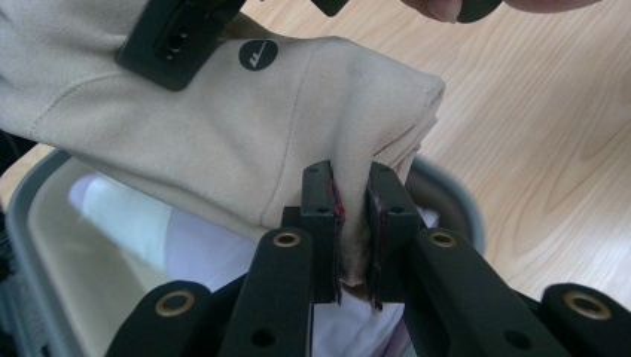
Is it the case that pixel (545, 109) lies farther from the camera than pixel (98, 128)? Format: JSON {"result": true}
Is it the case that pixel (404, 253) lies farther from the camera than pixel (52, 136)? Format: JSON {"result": false}
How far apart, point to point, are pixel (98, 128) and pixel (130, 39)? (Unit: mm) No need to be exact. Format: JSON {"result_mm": 32}
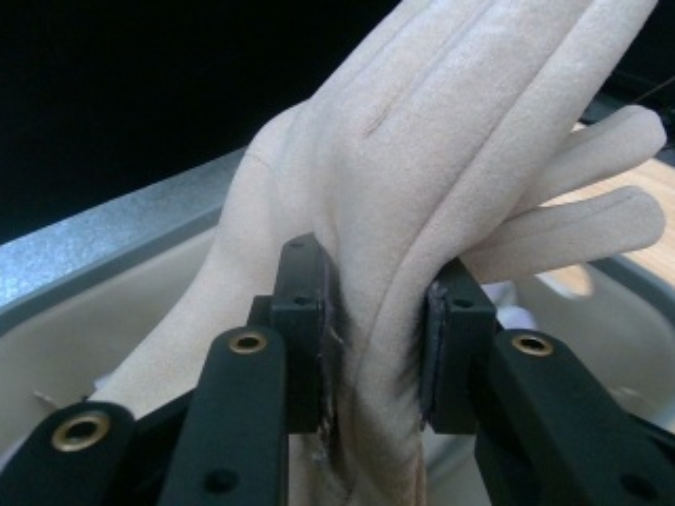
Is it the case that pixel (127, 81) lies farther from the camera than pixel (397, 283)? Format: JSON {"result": true}
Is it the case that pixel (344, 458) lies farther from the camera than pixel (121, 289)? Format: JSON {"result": false}
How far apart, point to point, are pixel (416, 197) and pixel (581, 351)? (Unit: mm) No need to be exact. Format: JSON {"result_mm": 190}
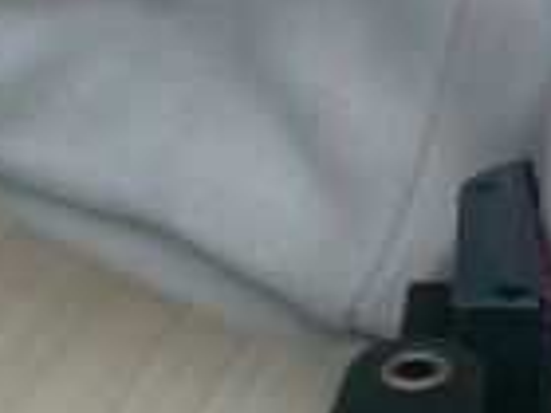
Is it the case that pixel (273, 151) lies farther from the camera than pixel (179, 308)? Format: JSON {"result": false}
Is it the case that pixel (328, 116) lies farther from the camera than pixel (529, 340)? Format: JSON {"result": true}
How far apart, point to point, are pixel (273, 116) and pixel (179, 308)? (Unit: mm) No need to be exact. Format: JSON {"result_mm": 94}
